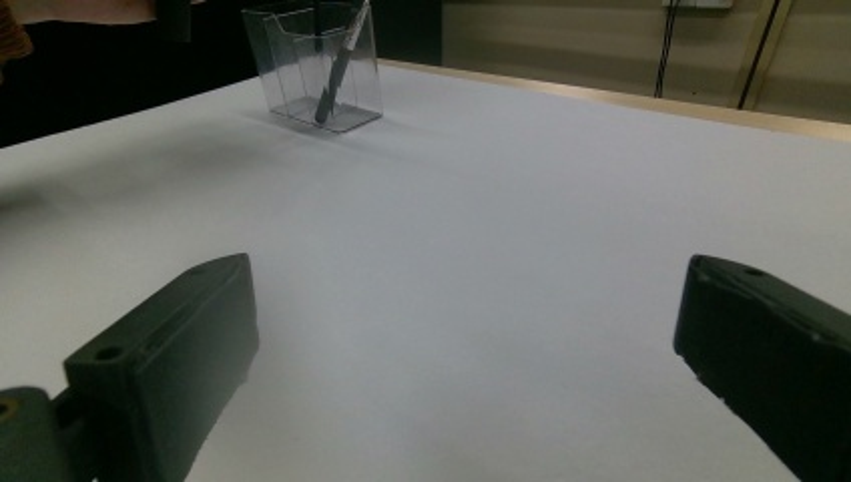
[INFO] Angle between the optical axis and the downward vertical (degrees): 54 deg
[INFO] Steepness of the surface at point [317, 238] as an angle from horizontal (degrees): 0 deg
